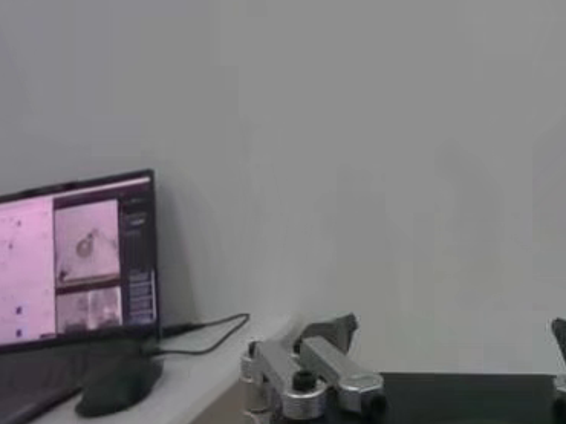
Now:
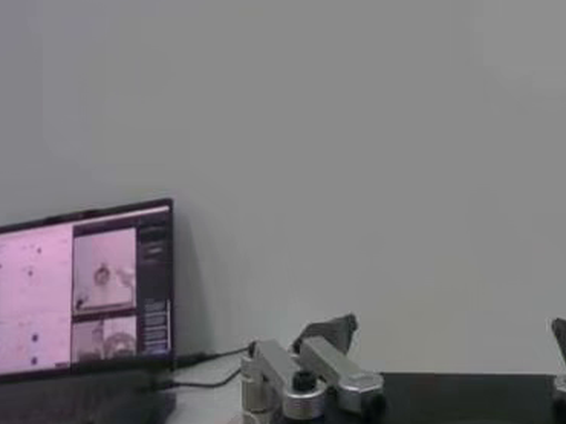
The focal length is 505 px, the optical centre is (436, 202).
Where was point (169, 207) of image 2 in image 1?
[150, 178]
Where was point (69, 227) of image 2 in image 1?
[49, 199]
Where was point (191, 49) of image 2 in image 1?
[168, 18]
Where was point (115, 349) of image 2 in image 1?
[101, 320]
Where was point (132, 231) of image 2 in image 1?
[113, 203]
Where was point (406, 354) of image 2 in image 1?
[389, 320]
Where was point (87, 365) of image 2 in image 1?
[73, 335]
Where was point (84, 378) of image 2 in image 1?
[71, 348]
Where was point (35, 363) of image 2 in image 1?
[20, 335]
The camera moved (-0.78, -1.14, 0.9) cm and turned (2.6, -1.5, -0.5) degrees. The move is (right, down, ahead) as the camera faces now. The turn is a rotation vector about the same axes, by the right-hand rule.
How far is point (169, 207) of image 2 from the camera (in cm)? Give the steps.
Same point in image 1: (150, 178)
Lens distortion: small
With the camera's turn undone = (150, 178) rotated by (-2.6, 1.5, 0.5) degrees = (168, 199)
Parallax in y = 199 - 207 = -8 px, too small to triangulate
Depth ≈ 73.5 cm
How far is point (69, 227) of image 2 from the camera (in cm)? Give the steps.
Same point in image 1: (49, 199)
Lens distortion: too large to triangulate
Depth ≈ 76.0 cm
